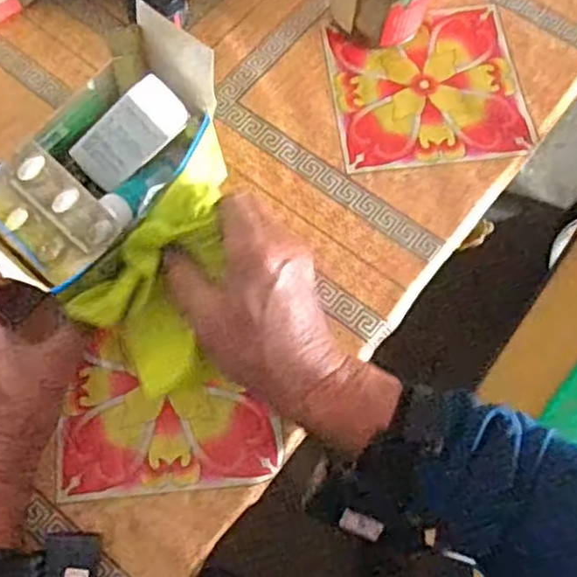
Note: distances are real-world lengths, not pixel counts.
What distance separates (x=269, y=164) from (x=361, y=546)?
0.943ft

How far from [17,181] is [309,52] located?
28.3 centimetres

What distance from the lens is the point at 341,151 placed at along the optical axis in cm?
55.3

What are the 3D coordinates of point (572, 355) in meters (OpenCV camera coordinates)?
(0.414, 0.096, 1.045)

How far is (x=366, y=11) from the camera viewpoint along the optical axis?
54.8 centimetres

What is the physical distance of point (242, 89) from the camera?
567mm

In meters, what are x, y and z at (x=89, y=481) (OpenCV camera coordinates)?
(-0.135, 0.130, 0.467)

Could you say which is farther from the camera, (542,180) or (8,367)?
(542,180)

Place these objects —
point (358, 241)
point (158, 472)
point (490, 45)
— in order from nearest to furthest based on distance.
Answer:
1. point (158, 472)
2. point (358, 241)
3. point (490, 45)

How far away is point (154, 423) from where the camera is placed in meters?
0.484

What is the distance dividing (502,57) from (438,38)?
5.6cm

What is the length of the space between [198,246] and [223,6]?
0.263 m

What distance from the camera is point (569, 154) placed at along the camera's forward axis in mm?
1625

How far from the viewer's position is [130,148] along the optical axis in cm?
43.8

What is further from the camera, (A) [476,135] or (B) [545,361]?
(B) [545,361]

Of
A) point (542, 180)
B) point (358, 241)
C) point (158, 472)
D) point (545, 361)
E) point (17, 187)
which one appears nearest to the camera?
point (17, 187)

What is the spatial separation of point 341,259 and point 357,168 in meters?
0.078

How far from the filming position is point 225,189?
1.759 ft

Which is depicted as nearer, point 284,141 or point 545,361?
point 284,141

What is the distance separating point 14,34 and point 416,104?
1.152 ft

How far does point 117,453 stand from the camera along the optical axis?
0.476 metres

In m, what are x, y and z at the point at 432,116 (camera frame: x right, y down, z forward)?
(0.117, -0.142, 0.567)

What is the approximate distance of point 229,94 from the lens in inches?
22.21
